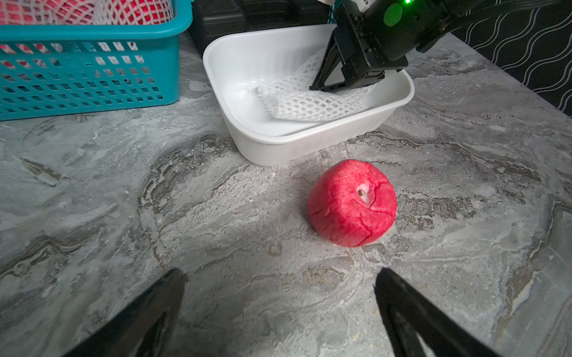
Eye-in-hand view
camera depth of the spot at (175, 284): 9 cm
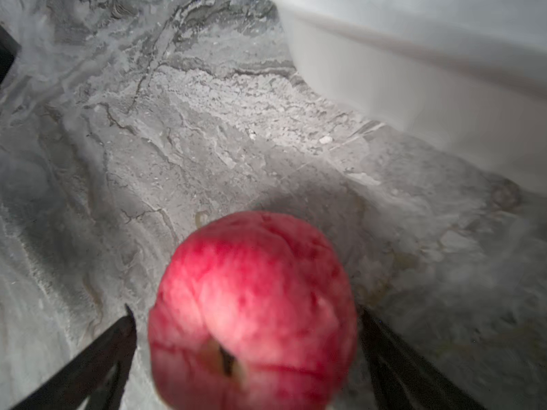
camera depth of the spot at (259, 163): 13 cm
